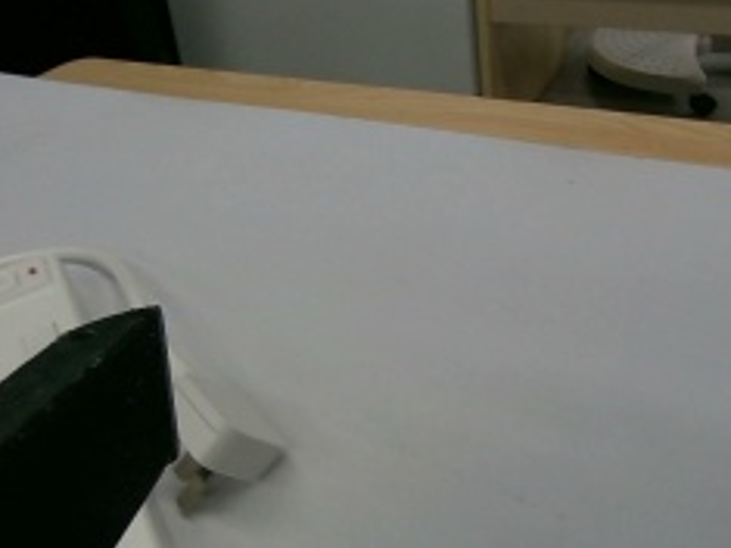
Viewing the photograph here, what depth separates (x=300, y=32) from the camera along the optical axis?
63.02 inches

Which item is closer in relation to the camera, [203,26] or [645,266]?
[645,266]

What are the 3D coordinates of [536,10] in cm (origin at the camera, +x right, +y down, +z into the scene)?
(36.3, -55.4, 139.9)

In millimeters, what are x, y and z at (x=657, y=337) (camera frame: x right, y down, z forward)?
(119, 26, 265)

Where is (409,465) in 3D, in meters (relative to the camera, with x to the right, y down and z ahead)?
(0.016, 0.067, 0.237)

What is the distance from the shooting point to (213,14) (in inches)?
65.18

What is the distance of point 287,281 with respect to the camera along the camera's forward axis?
0.335m

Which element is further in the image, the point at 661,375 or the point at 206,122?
the point at 206,122

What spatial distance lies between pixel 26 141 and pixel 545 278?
1.343ft

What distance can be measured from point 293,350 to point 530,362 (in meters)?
0.101

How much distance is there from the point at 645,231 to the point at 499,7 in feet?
4.099

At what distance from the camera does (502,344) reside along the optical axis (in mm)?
277

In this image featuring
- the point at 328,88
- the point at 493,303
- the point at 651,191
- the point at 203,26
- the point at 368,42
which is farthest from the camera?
the point at 203,26

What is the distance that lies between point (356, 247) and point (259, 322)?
66mm

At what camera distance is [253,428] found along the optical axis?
23.3 centimetres

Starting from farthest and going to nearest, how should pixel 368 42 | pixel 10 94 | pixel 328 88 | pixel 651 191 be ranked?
pixel 368 42 > pixel 10 94 > pixel 328 88 > pixel 651 191

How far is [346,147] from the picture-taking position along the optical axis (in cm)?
43.9

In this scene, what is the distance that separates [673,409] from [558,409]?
41 millimetres

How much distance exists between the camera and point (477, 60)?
1.498m

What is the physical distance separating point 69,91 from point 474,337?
472 millimetres

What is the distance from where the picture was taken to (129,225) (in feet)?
1.322

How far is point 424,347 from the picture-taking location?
0.928 ft

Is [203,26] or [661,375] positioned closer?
[661,375]
